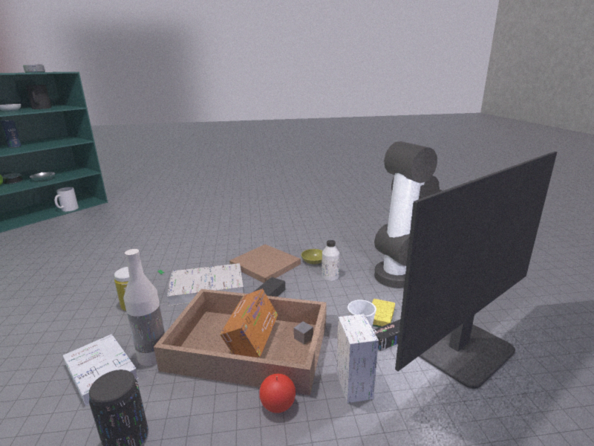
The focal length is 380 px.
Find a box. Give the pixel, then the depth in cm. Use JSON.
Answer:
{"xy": [356, 357], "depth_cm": 79.0}

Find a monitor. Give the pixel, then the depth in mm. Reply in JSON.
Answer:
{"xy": [468, 267], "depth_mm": 831}

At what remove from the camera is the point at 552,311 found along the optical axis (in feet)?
3.706

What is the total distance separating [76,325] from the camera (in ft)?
3.627

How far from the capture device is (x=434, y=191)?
1273mm

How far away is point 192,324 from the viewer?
1070mm

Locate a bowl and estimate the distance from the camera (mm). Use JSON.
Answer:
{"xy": [312, 256], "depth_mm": 1469}

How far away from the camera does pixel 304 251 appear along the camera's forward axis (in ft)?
4.781

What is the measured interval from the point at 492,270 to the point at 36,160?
7.351ft

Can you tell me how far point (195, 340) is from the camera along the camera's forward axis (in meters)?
1.033

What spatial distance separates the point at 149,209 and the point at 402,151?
4.588 feet

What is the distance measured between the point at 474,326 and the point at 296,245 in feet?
2.434

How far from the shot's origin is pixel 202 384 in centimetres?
89.1

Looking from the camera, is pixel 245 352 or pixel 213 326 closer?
pixel 245 352

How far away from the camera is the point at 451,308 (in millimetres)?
836

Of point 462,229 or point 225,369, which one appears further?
point 225,369

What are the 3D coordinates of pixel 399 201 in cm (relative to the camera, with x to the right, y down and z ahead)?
(32.0, -6.9, 118.5)

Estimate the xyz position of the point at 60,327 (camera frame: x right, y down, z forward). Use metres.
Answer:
(-0.687, 0.303, 1.097)

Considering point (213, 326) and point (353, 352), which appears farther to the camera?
point (213, 326)

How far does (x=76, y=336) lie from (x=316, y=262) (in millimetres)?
786
